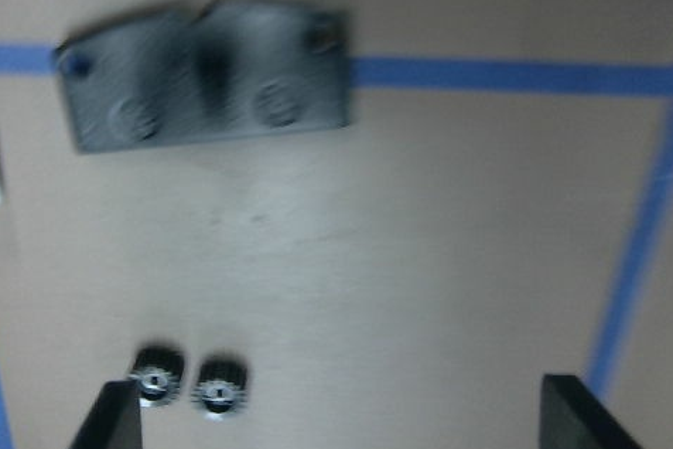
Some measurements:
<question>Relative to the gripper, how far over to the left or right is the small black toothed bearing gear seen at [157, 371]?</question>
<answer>The lateral shift required before the jaws line up with the small black toothed bearing gear seen at [157, 371] is 6.2 cm left.</answer>
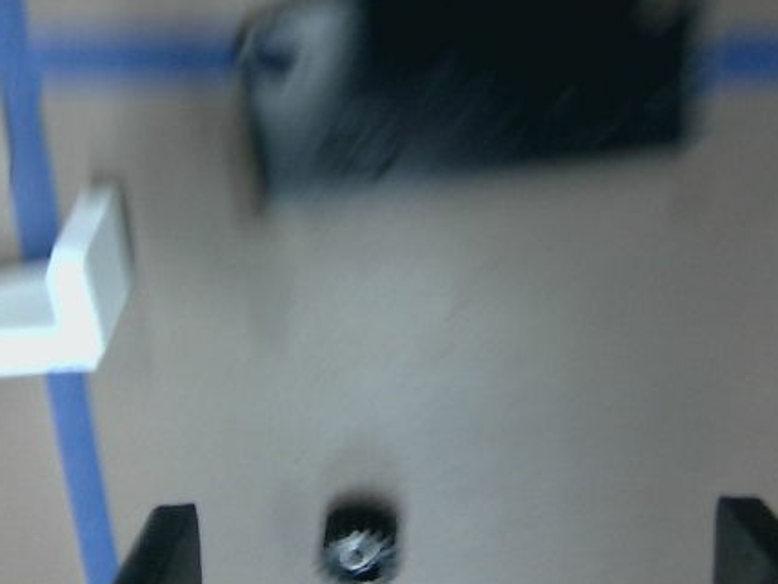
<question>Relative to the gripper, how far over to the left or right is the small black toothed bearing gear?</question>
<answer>The lateral shift required before the jaws line up with the small black toothed bearing gear is 2.2 cm left.</answer>
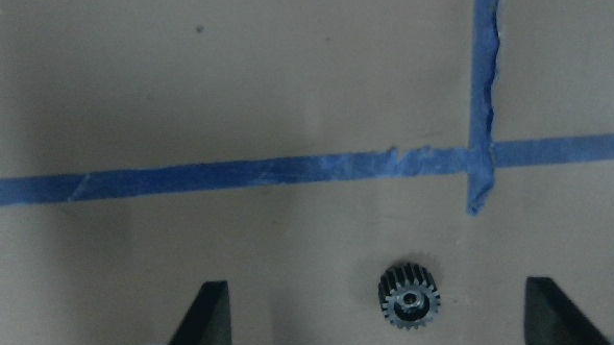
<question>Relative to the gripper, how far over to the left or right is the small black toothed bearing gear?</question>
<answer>The lateral shift required before the jaws line up with the small black toothed bearing gear is 1.4 cm right.</answer>
